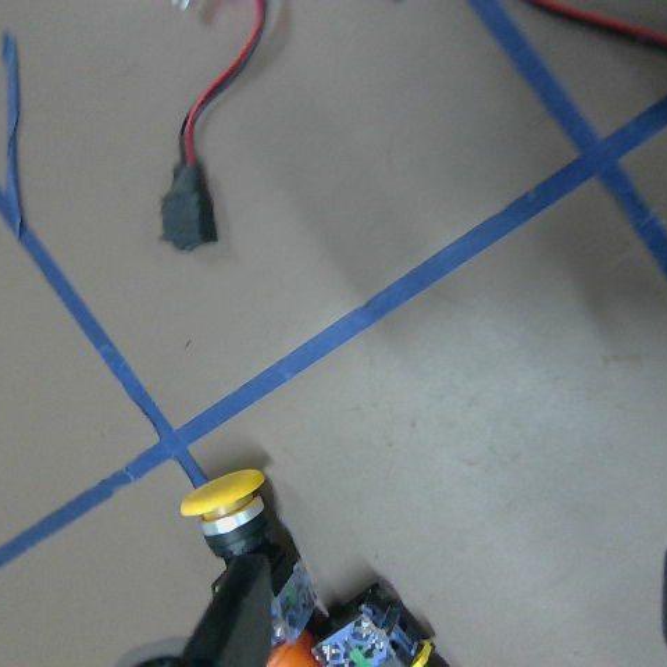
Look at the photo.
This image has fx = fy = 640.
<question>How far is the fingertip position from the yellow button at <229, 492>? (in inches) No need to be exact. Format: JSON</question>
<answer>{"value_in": 6}</answer>
